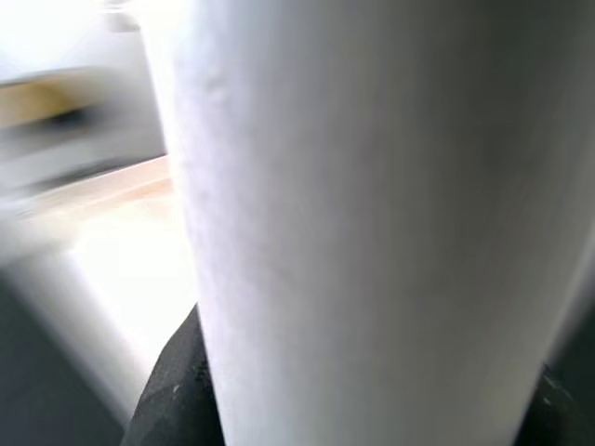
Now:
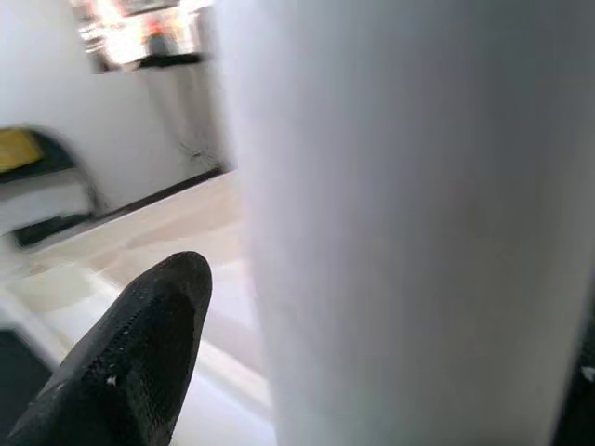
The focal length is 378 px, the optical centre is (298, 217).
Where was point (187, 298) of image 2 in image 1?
on the gripper
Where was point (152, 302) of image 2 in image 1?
on the gripper
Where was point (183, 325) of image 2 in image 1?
on the gripper
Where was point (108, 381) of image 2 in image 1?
on the gripper
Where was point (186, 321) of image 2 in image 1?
on the gripper
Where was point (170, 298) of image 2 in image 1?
on the gripper
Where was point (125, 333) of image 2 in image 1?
on the gripper
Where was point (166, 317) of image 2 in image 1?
on the gripper
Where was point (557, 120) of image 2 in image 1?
out of view
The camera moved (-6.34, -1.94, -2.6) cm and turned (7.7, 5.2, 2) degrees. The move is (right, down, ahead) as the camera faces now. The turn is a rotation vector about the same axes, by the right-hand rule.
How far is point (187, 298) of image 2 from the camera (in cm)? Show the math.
Same point in image 1: it moves with the camera, so can't triangulate
Depth ≈ 8.2 cm
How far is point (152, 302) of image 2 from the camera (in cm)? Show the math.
Same point in image 1: it moves with the camera, so can't triangulate
Depth ≈ 7.3 cm
